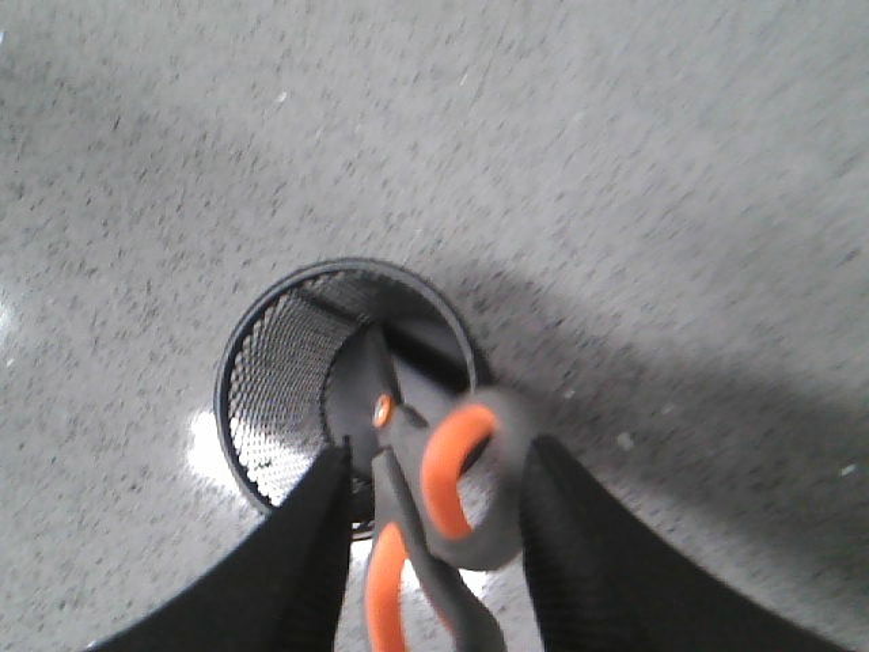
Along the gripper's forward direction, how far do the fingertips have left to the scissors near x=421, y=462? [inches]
1.3
